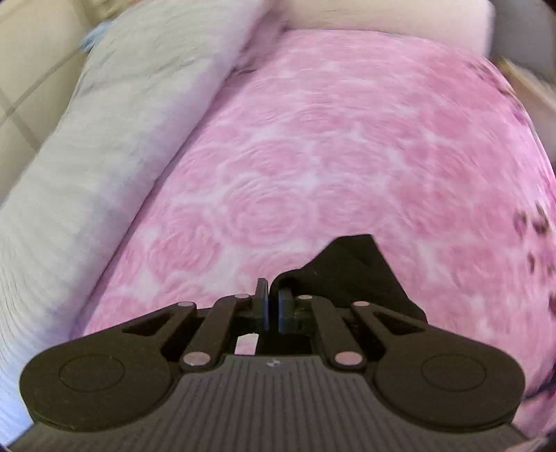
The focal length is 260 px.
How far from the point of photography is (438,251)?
316mm

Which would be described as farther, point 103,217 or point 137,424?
point 103,217

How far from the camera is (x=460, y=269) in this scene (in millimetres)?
295

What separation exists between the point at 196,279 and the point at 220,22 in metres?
0.630

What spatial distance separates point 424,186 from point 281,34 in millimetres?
812

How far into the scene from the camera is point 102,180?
38.1 centimetres

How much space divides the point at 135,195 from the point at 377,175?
16.79 inches

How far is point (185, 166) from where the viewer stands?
0.493 meters

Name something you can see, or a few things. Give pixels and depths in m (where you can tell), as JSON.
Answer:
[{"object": "bedspread", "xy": [347, 156], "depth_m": 0.433}, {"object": "black garment", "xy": [351, 274]}]

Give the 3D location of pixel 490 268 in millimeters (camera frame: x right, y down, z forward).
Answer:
(319, 62, 281)

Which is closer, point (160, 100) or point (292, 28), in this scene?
point (160, 100)

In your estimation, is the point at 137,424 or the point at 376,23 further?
the point at 376,23

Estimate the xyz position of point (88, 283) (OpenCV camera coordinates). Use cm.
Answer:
(-31.0, 9.5, 34.0)

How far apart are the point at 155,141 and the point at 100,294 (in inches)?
12.05

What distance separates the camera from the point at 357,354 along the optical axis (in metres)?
0.063

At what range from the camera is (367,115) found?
1.587 ft

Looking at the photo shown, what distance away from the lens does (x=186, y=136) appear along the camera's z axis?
529mm

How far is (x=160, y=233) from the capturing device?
418 mm
